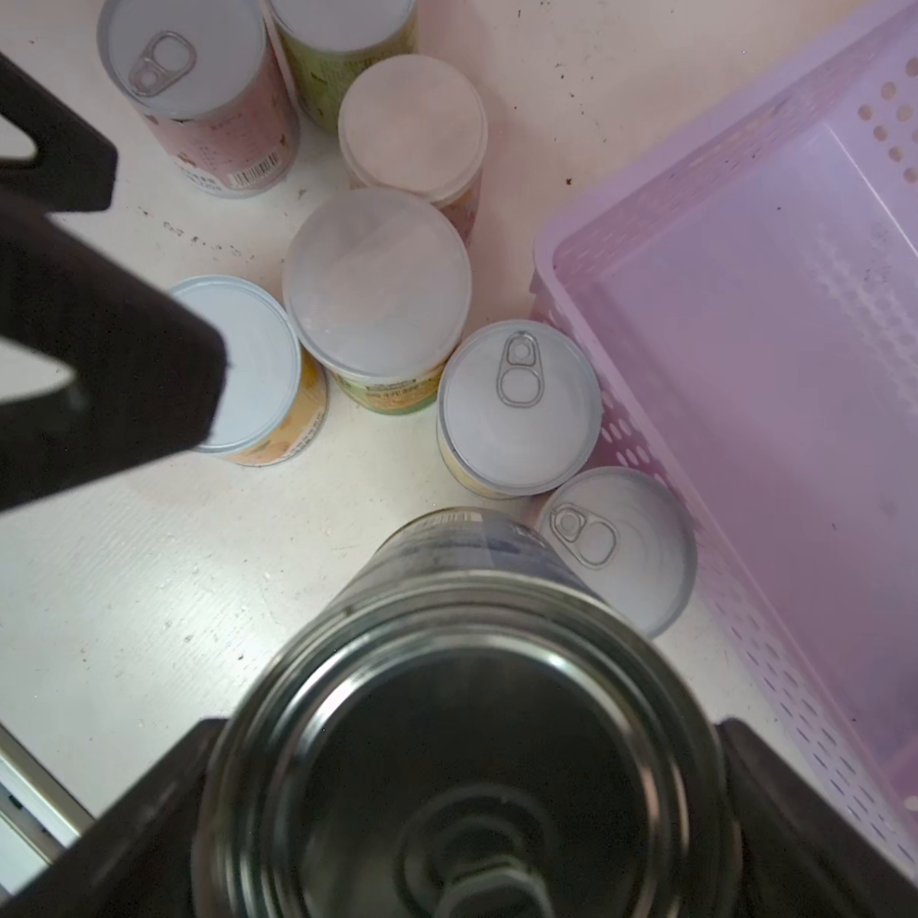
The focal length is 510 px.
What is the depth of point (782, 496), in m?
0.303
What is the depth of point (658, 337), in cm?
30.5
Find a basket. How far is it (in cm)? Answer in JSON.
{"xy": [916, 371], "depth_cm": 31.9}
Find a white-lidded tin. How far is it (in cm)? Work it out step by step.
Location: (518, 390)
Edges: (514, 496), (527, 320)
Size in the image = √((527 − 514)² + (496 − 320)²) = 176 px
Actual size ≈ 7.6 cm
Depth = focal length × actual size ÷ size in the image = 510 × 7.6 ÷ 176 = 22.0 cm
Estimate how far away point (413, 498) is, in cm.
28.4
